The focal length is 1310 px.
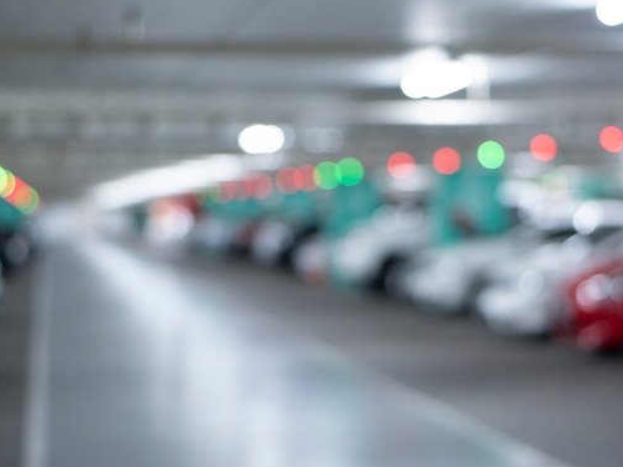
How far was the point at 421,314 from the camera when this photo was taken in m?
21.7

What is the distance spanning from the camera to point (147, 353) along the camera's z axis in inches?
621

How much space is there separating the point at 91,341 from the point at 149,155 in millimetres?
13702

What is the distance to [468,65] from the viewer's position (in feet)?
50.2

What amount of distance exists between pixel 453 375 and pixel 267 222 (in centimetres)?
2744

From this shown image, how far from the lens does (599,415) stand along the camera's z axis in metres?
11.0

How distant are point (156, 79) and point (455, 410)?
7765 mm

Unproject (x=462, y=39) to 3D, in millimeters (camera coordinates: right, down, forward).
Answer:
(1453, -1867, 12529)

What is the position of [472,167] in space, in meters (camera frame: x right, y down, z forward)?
(3.09, -1.26, 24.99)

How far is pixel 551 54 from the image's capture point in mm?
12153

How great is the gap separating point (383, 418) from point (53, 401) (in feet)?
10.6

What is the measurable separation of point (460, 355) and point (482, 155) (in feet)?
31.9

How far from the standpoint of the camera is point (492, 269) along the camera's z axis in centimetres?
2022

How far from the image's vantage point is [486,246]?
20876 millimetres

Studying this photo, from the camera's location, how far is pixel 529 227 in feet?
68.0

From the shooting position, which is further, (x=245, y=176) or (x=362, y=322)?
(x=245, y=176)

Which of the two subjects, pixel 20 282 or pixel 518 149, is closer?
pixel 518 149

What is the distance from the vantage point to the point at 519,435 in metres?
10.0

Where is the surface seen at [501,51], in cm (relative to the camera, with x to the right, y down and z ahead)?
(172, -164, 1178)

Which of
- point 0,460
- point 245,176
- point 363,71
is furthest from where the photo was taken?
point 245,176

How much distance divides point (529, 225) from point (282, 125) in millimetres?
4610

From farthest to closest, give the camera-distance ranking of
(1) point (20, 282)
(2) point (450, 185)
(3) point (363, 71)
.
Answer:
1. (1) point (20, 282)
2. (2) point (450, 185)
3. (3) point (363, 71)

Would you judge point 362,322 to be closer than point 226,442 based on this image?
No
